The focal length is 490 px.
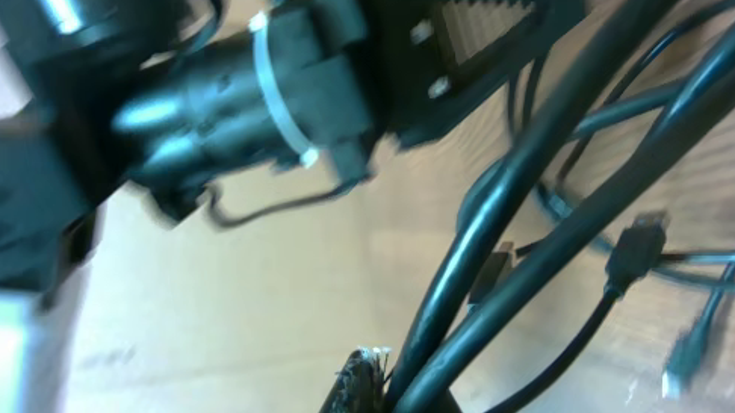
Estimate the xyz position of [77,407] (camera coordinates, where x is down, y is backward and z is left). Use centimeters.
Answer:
(33.8, -86.2, 48.4)

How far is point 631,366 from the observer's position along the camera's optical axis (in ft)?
0.850

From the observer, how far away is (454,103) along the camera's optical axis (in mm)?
179

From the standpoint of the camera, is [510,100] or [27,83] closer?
[27,83]

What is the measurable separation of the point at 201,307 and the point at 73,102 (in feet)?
2.505

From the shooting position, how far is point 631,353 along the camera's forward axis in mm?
258

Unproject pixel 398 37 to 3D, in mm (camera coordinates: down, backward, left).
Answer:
(-58, -168, -11)

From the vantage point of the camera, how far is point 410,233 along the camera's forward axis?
2.137 ft

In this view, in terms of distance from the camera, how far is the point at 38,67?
0.185 meters

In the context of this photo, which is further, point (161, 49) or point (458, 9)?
point (161, 49)

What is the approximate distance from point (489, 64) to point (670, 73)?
0.333ft

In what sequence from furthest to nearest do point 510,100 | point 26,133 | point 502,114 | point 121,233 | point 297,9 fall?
point 121,233 → point 502,114 → point 510,100 → point 26,133 → point 297,9

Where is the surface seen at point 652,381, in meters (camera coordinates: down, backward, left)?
(0.092, -0.245, -0.149)

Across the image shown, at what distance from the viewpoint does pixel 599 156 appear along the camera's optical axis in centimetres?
26.8

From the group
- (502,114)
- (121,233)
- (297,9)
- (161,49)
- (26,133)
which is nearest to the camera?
(297,9)

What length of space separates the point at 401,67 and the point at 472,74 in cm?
2.7

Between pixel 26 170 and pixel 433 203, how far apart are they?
1.370 ft

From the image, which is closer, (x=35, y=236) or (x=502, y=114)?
(x=35, y=236)

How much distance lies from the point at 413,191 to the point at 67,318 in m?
0.437

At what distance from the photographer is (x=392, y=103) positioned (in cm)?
17.7

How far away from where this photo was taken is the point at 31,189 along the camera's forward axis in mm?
183

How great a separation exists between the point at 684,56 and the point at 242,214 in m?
0.802

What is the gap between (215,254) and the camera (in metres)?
0.908
